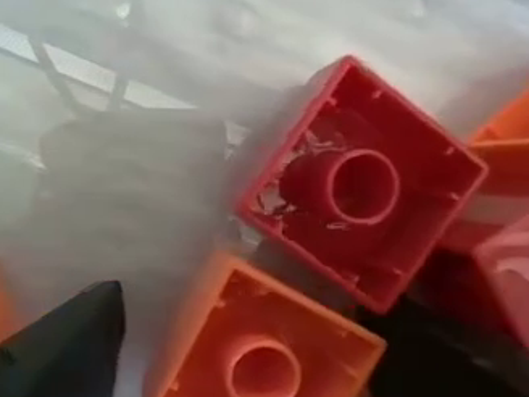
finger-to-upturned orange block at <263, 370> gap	2 cm
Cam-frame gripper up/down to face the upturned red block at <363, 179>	up
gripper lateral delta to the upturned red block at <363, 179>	right by 2 cm
